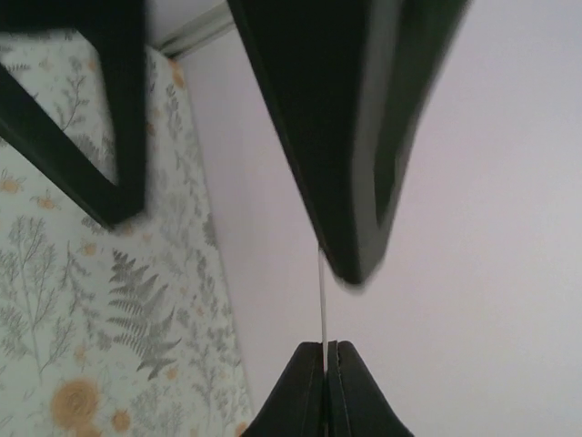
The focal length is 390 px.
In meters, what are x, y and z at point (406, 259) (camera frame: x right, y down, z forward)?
(0.153, 0.055, 0.507)

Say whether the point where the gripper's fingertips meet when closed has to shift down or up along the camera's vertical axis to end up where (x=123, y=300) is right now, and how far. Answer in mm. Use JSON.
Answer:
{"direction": "down", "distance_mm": 59}

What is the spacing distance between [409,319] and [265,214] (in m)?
0.263

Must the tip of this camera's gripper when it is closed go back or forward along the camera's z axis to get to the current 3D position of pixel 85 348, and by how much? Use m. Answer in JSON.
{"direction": "forward", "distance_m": 0.309}

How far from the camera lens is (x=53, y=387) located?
1.205ft

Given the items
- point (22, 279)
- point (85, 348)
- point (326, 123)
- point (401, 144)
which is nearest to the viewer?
point (326, 123)

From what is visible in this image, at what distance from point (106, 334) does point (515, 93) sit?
545 mm

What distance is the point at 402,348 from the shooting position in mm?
502

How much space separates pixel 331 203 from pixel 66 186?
0.087m

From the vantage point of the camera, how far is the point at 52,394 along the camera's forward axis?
36.4 cm

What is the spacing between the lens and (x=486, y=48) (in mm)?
474

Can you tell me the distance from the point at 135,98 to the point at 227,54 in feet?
1.890

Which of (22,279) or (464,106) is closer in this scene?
(22,279)

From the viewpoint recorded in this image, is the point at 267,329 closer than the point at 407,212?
No

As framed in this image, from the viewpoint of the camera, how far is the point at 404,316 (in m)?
0.503

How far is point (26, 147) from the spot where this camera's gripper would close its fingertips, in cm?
9.6

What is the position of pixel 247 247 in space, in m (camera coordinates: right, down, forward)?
(-0.066, 0.045, 0.620)

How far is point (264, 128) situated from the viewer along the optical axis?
0.619 meters

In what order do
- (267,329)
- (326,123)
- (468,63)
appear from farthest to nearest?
(267,329)
(468,63)
(326,123)

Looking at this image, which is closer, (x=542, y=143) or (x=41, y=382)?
(x=41, y=382)

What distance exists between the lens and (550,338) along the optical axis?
42.6 cm

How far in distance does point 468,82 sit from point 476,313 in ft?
0.959

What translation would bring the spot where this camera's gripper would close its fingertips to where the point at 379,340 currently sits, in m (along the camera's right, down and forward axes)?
(0.110, 0.129, 0.422)

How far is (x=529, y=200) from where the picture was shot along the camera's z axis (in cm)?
44.3

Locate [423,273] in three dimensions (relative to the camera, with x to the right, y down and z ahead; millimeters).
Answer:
(173, 72, 495)

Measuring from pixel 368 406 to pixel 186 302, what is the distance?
0.515 metres

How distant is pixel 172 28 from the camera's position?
0.658 meters
